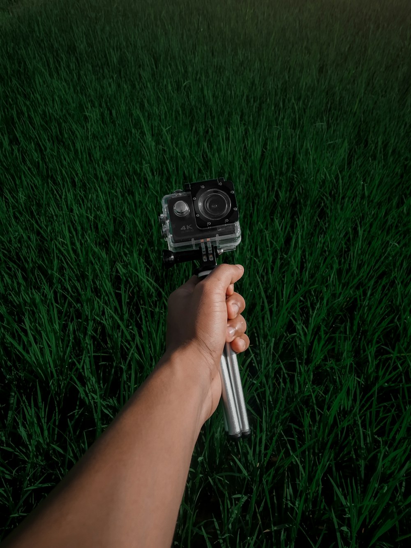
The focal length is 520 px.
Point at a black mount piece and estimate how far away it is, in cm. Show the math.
Pixel: (194, 256)
Opposite edges: (162, 258), (216, 257)
Size in the image = √((216 − 162)² + (258 − 257)²) = 54 px
Physical size ≈ 4.9 cm
Distance from the camera = focal length × physical size ÷ size in the image = 520 × 4.9 ÷ 54 = 47.2 cm
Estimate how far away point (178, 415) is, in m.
0.363
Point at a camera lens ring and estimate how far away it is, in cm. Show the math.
Pixel: (216, 205)
Opposite edges: (198, 202), (231, 206)
Size in the image = √((231 − 198)² + (206 − 202)²) = 33 px
Physical size ≈ 2.9 cm
Distance from the camera = focal length × physical size ÷ size in the image = 520 × 2.9 ÷ 33 = 45.7 cm
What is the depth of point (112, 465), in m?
0.319
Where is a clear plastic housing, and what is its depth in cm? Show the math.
Pixel: (213, 233)
Opposite edges: (159, 217), (238, 243)
Size in the image = √((238 − 159)² + (243 − 217)²) = 83 px
Physical size ≈ 7.5 cm
Distance from the camera = focal length × physical size ÷ size in the image = 520 × 7.5 ÷ 83 = 47.0 cm
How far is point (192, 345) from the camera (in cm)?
42.8
